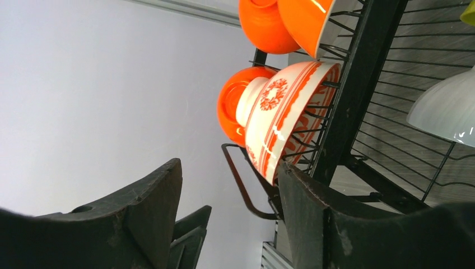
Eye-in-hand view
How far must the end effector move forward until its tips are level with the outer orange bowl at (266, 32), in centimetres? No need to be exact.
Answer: 17 cm.
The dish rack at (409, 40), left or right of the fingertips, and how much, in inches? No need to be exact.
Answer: Right: 11 in.
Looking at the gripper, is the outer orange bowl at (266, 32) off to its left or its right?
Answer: Right.
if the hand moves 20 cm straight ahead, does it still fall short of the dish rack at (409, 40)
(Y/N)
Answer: Y.
